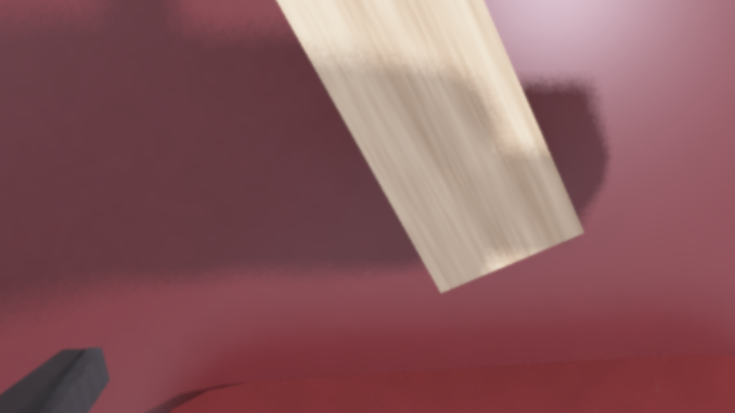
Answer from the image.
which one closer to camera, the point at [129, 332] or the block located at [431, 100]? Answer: The block located at [431, 100]
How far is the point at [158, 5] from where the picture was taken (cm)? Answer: 14.3 cm
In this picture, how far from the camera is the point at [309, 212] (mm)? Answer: 163 mm
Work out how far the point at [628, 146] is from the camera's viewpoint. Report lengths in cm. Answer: 15.0 cm
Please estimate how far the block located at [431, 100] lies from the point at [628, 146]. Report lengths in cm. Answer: 6.0 cm
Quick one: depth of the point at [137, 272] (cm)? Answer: 17.4 cm
